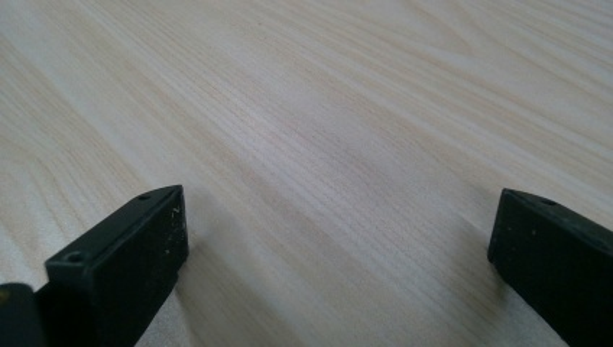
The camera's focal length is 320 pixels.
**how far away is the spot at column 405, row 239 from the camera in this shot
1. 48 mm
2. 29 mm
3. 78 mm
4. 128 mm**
4

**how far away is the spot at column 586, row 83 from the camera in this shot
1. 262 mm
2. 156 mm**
2

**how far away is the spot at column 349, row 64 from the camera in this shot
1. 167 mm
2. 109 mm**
1

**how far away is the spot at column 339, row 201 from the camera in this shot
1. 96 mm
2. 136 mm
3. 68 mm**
2

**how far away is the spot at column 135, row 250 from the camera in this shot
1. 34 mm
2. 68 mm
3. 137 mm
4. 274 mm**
2

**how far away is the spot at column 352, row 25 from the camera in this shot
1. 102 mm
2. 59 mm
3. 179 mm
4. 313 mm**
3

